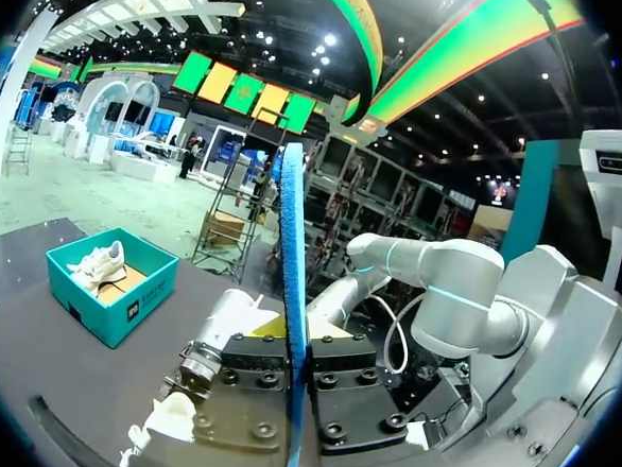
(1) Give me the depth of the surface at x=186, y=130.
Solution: The estimated depth of the surface at x=186, y=130 from the camera is 5.48m.
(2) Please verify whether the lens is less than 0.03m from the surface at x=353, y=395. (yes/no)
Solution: No
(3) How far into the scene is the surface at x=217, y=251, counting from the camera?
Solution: The distance between the lens and the surface at x=217, y=251 is 2.96m.
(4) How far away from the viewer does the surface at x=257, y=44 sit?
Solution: As far as I can tell, the surface at x=257, y=44 is 4.34m from the camera.
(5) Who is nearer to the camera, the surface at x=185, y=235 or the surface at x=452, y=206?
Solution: Comparing the surface at x=185, y=235 with the surface at x=452, y=206, the nearer to the camera is the surface at x=452, y=206.
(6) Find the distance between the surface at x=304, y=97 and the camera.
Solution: In this image, the depth of the surface at x=304, y=97 is roughly 5.85m.
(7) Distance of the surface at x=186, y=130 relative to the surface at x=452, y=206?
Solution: The estimated distance from the surface at x=186, y=130 to the surface at x=452, y=206 is 6.88m.
